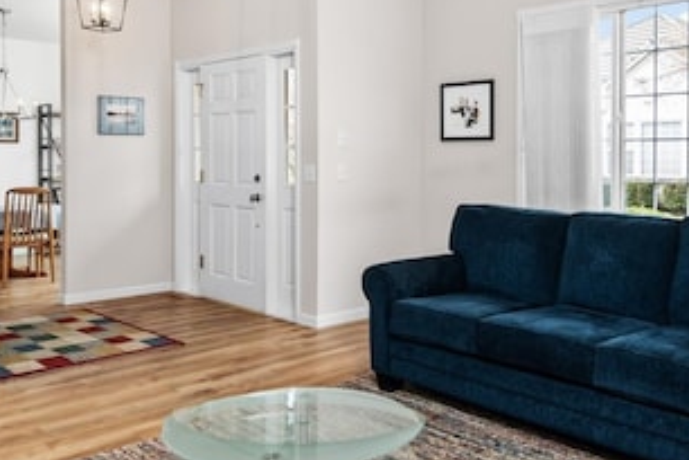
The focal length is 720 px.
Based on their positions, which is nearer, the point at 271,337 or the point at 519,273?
the point at 519,273

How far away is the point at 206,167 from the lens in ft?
20.9

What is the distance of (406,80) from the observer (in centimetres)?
548

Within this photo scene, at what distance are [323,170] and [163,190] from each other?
2.18 m

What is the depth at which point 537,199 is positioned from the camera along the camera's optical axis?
4.83m

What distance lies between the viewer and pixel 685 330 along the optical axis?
9.73 ft

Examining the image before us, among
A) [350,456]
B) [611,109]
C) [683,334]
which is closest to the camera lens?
[350,456]

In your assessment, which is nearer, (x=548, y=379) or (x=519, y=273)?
(x=548, y=379)

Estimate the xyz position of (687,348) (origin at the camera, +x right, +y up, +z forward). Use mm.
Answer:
(1281, -437, 2611)

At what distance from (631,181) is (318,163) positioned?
2097 millimetres

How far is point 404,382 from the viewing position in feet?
12.3

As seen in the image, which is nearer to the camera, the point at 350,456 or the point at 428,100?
the point at 350,456

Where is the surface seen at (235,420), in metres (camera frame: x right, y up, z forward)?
(-0.34, -0.60, 2.42)

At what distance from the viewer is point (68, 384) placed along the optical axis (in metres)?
4.07

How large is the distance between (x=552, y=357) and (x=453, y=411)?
28.8 inches

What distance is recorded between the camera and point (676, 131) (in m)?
4.16

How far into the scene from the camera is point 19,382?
13.5 ft

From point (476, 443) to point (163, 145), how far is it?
14.8ft

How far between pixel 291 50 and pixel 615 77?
7.50 ft

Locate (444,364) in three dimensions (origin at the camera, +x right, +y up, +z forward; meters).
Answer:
(0.48, -0.62, 3.42)

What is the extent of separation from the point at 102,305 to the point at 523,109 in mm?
3760

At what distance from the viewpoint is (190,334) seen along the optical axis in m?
5.10

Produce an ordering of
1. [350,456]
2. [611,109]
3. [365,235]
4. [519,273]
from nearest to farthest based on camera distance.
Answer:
[350,456] < [519,273] < [611,109] < [365,235]
